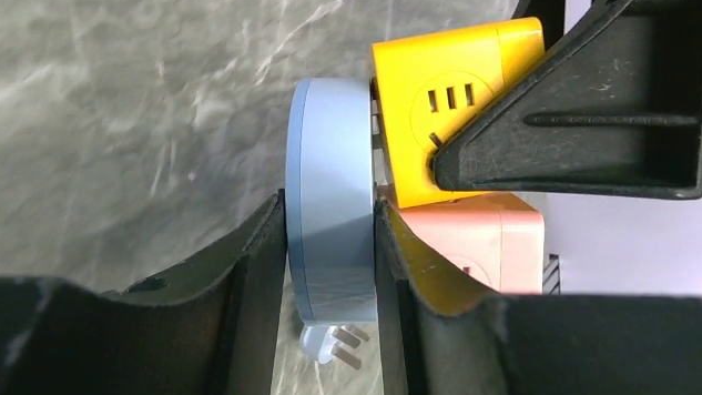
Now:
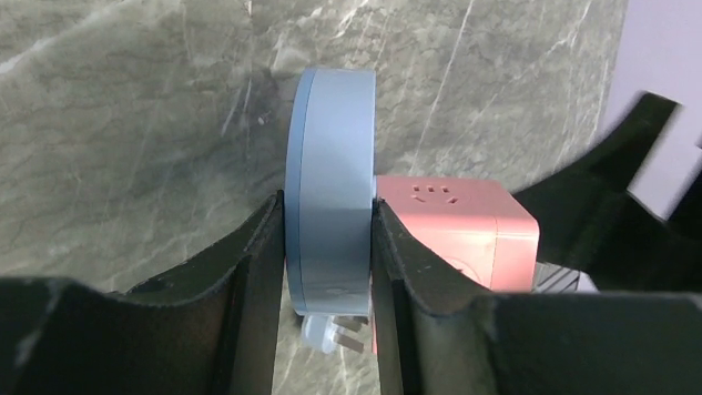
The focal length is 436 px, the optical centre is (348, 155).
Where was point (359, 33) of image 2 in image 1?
[279, 78]
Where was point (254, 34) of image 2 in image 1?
[170, 94]
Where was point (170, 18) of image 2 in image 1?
[78, 90]
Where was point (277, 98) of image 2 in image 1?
[205, 152]
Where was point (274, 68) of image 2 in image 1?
[196, 123]
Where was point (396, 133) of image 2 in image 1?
hidden
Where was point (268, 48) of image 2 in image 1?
[187, 105]
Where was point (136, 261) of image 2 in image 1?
hidden
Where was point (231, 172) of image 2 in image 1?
[167, 232]
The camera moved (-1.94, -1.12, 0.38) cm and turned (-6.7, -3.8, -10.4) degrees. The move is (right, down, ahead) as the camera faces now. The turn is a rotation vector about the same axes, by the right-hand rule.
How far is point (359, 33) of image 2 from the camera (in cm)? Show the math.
Same point in image 1: (279, 78)
Lens distortion: small
With the camera's turn undone = (279, 78) rotated by (6.7, 3.8, 10.4) degrees = (327, 16)
Parallax in x = 327 - 359 = -32 px
Pixels from centre = 327 - 348 = -21 px
Depth = (focal length * move right - pixels from centre * move ahead) / parallax = (436 * (-1.94) - (-21) * 0.38) / (-32) = (-845.84 - (-7.98)) / (-32) = -837.86 / (-32) = 26.2 cm
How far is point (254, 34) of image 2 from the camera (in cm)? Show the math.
Same point in image 1: (170, 94)
Lens distortion: small
With the camera's turn undone = (170, 94) rotated by (6.7, 3.8, 10.4) degrees = (217, 14)
Parallax in x = 217 - 254 = -37 px
Pixels from centre = 217 - 348 = -131 px
Depth = (focal length * move right - pixels from centre * move ahead) / parallax = (436 * (-1.94) - (-131) * 0.38) / (-37) = (-845.84 - (-49.78)) / (-37) = -796.06 / (-37) = 21.5 cm
